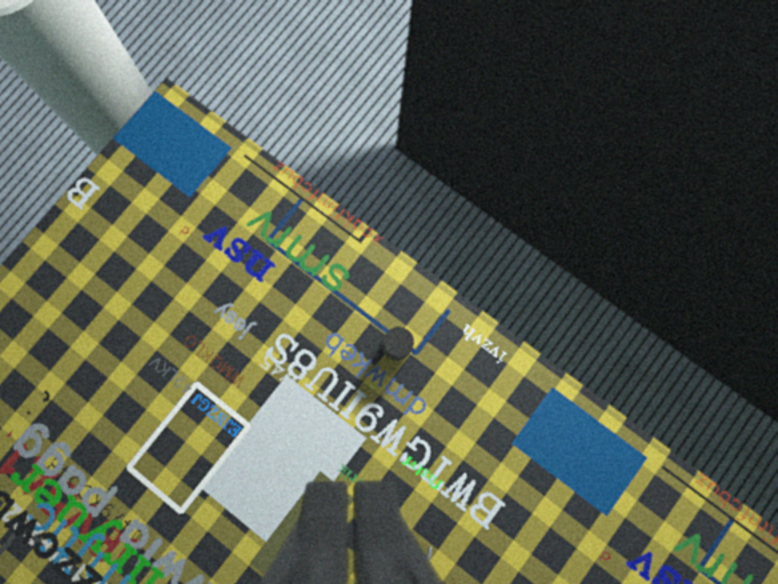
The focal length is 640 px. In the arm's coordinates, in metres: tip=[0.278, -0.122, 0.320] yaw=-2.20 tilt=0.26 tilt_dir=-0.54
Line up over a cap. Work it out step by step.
Cap: at (397, 343)
Going straight down, the gripper lands at: (360, 452)
Error right in the image ≈ 0.024 m
Error up in the image ≈ 0.067 m
Image right, in the arm's axes = (cos(yaw), sin(yaw)) = (cos(-2.20), sin(-2.20)) = (-0.589, -0.808)
Image up, in the arm's axes = (-sin(yaw), cos(yaw)) = (0.808, -0.589)
Move = error right × image right + error up × image up = 0.024 × (-0.589, -0.808) + 0.067 × (0.808, -0.589) = (0.040, -0.059) m
Goal = tip + move = (0.278, -0.122) + (0.040, -0.059) = (0.318, -0.181) m
Distance to move = √(0.040² + (-0.059)²) = 0.071 m
Already lined up (within 0.02 m)? 0.071 ≥ 0.02, so no
